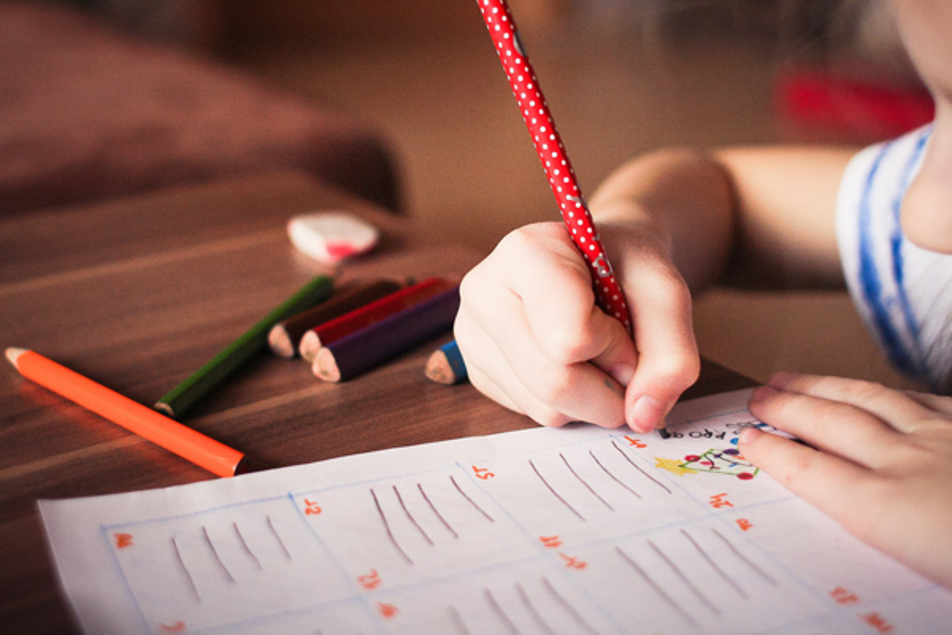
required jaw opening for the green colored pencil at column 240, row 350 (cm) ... 0.6
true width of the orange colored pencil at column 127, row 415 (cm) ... 0.7
